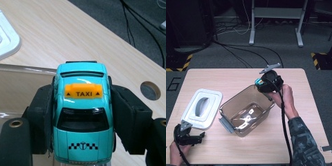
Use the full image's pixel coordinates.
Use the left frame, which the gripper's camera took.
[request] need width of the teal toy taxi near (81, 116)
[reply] 3.1 cm
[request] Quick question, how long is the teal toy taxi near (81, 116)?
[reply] 6.0 cm
